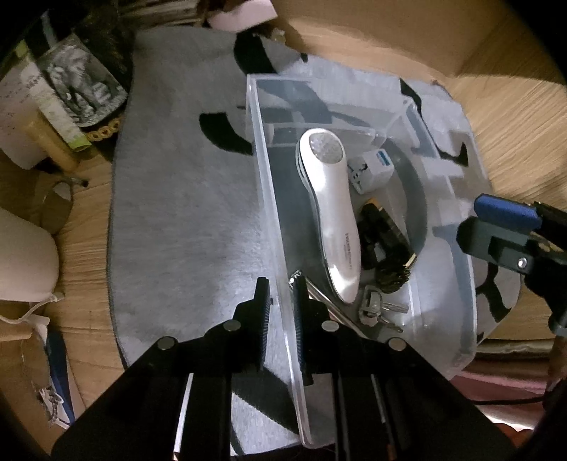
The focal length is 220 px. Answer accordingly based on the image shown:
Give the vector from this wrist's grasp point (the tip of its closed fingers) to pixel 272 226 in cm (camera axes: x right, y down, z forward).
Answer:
(-0.5, -3.6, -2.3)

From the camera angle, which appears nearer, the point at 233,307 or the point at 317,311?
the point at 317,311

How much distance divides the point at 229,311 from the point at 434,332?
0.221 metres

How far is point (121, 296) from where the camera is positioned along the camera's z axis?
0.469ft

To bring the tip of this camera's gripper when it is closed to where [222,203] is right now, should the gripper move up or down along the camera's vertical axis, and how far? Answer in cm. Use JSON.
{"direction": "up", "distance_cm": 5.8}

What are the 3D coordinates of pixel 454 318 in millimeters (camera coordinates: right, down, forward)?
(211, 110, 190)

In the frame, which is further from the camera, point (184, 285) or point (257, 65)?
point (257, 65)

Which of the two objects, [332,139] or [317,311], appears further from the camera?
[332,139]

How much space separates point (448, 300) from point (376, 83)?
0.315m

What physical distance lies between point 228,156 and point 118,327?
0.188m

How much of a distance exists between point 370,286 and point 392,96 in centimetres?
17.9

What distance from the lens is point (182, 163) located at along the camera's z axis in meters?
0.181

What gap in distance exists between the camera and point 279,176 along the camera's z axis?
0.195 metres

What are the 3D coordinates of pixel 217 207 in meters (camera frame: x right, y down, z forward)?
(-0.056, -0.019, 0.178)

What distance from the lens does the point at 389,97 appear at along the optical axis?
15.9 cm

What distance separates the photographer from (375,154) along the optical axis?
173 mm

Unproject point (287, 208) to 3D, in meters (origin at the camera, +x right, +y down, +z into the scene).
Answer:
(0.004, -0.018, 0.189)

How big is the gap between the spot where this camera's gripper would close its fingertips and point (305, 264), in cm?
5.3

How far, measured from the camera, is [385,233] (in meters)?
0.180

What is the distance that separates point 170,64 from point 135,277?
0.642 ft

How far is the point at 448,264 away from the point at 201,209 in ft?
0.913

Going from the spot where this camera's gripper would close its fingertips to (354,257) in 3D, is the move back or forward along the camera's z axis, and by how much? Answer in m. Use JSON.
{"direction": "forward", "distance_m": 0.032}

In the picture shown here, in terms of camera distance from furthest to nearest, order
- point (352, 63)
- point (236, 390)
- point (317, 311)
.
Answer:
point (352, 63)
point (236, 390)
point (317, 311)

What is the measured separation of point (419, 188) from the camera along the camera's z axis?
0.182 meters

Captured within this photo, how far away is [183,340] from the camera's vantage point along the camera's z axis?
0.146 m

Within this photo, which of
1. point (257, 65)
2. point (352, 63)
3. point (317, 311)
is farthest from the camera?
point (352, 63)

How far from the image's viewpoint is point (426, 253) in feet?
0.672
